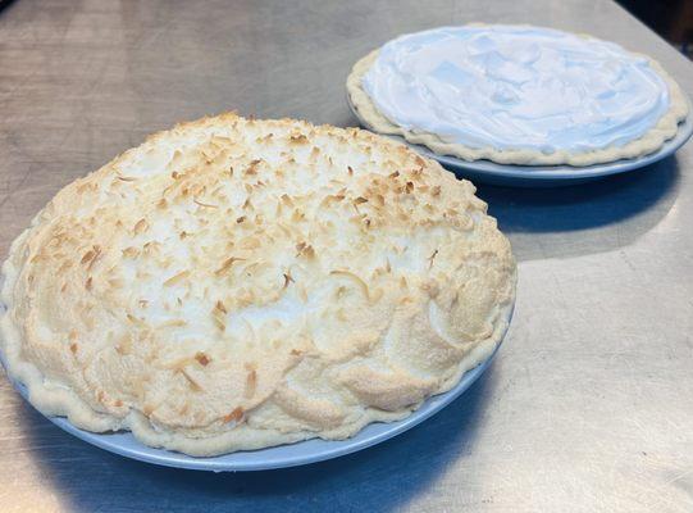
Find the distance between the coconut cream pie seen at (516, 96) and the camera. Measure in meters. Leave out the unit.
0.752
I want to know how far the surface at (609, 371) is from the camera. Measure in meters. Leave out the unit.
0.615
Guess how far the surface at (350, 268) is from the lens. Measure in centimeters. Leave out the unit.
55.1
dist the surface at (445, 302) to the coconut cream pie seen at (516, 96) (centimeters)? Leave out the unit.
24.5
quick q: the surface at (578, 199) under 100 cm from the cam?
Yep.
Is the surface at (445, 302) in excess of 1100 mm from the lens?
Nope.
